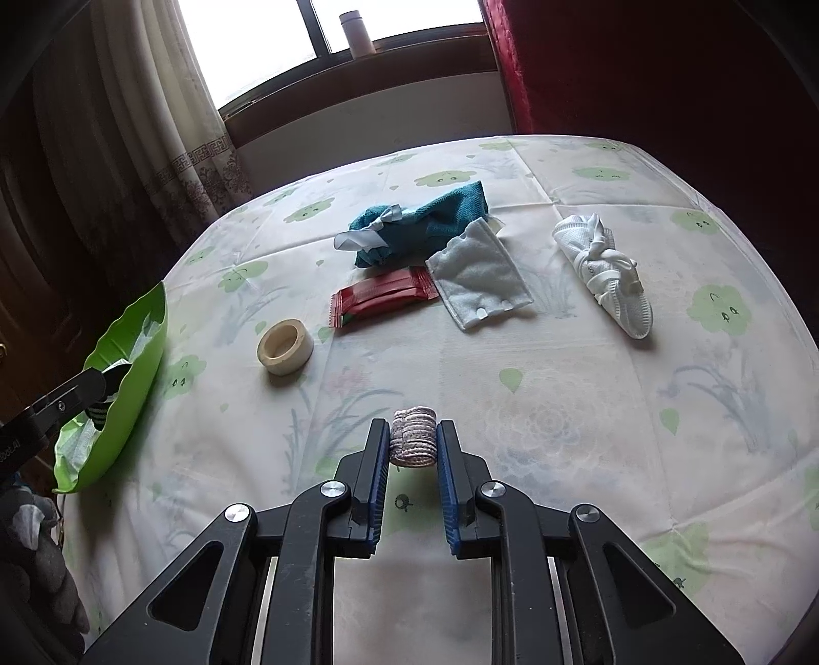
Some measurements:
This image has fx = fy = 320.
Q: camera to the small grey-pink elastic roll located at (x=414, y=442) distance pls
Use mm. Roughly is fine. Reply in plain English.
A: The small grey-pink elastic roll located at (x=414, y=442) has a depth from the camera of 114 mm.
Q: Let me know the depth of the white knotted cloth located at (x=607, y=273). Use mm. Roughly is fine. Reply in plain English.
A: The camera is separated from the white knotted cloth located at (x=607, y=273) by 141 mm.
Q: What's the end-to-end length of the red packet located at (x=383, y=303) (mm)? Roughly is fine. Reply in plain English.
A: The object referred to as the red packet located at (x=383, y=303) is roughly 70 mm long.
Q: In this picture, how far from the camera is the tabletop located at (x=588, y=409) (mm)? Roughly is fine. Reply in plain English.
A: Looking through the camera, the tabletop located at (x=588, y=409) is about 125 mm away.
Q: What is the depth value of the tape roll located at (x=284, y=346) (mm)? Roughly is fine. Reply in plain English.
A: The tape roll located at (x=284, y=346) appears at a camera distance of 196 mm.
